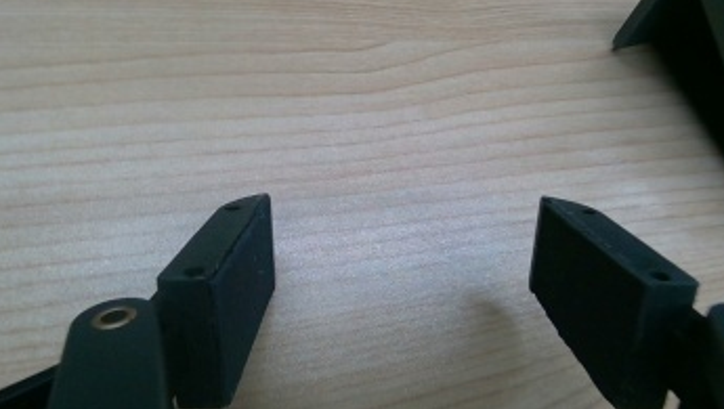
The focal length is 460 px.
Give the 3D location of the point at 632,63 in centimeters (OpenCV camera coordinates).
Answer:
(9.9, -5.2, 16.6)

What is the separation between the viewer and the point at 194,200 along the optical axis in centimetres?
11.7

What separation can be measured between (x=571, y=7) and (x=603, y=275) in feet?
0.473

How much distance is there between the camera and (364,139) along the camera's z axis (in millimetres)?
134

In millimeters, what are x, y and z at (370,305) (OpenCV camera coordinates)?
(2, 24, 110)

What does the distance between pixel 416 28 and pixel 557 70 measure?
5.1cm

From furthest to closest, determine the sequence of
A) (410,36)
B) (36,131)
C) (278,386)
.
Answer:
(410,36) > (36,131) > (278,386)

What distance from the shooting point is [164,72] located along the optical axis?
0.444 ft

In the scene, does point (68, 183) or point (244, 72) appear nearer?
point (68, 183)

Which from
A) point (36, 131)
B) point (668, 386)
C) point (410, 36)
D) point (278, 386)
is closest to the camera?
point (668, 386)

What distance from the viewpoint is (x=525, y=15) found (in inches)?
6.77

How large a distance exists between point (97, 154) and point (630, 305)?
0.125 metres

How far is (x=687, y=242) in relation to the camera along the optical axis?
0.131 meters

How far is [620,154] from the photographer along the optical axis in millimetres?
144

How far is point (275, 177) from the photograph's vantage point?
124mm

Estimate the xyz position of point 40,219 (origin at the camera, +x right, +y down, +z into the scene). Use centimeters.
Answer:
(-7.7, 0.4, 10.9)

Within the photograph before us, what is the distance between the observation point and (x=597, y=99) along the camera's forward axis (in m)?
0.155

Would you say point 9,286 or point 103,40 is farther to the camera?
point 103,40

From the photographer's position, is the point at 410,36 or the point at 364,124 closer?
the point at 364,124

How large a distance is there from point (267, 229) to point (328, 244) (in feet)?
0.095

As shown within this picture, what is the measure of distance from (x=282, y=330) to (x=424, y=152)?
0.213 feet

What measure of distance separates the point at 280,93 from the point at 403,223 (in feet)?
0.181

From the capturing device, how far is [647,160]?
14.4cm
